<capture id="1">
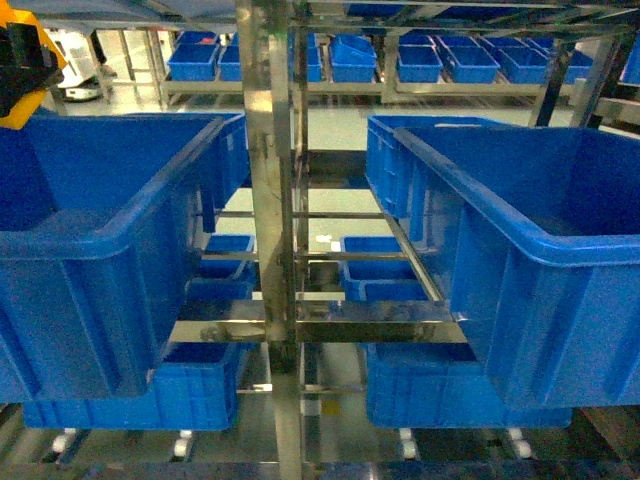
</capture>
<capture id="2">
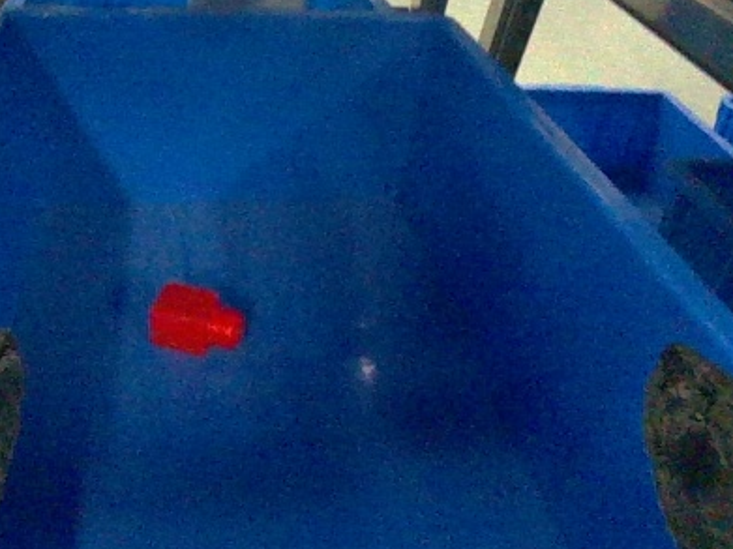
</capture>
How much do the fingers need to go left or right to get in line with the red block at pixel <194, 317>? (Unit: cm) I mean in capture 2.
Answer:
left by 6.0 centimetres
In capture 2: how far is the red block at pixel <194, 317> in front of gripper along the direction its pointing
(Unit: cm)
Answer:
30.4 centimetres
